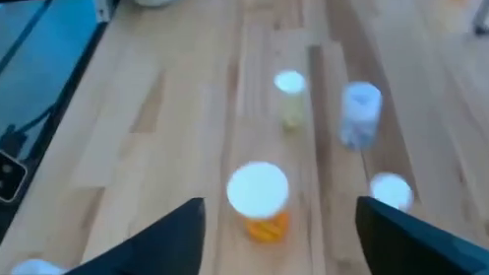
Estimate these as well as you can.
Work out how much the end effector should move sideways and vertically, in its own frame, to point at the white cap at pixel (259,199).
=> 0.3 in left; 2.1 in down
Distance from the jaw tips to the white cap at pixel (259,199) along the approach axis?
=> approx. 4.3 in
